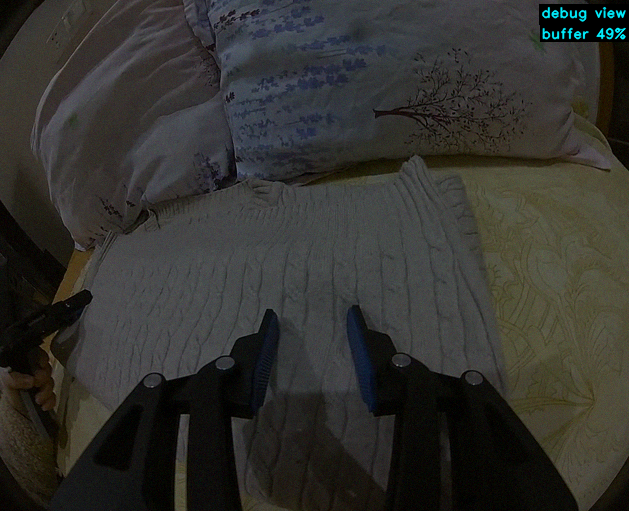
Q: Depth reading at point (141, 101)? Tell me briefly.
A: 19 cm, roughly.
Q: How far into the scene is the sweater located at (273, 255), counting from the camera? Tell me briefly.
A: Somewhere near 16 cm.
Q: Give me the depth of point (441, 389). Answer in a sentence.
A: It's 6 cm away.
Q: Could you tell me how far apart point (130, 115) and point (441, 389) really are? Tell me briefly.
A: Estimated: 36 cm.
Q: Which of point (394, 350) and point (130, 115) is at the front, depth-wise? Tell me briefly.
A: Looks like point (394, 350).
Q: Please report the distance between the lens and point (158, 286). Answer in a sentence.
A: Point (158, 286) sits about 17 cm away.
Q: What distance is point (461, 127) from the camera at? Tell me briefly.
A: About 15 cm from the camera.
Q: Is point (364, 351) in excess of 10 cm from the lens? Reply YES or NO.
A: NO
